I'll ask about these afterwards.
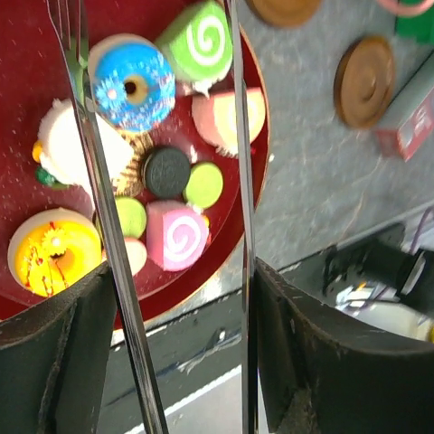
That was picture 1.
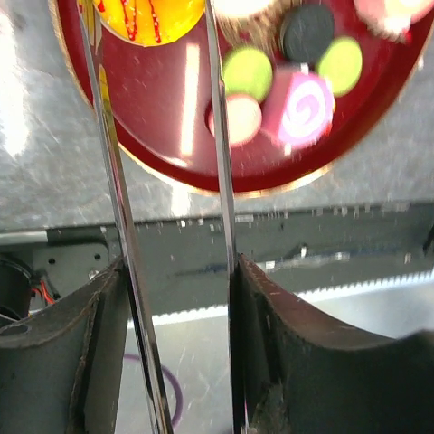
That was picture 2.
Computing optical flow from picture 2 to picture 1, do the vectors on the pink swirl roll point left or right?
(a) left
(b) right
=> a
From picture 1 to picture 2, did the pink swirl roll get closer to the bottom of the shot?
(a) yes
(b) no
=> b
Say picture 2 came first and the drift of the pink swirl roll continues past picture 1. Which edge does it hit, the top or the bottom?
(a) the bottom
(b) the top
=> a
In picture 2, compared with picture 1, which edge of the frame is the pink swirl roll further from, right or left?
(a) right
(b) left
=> b
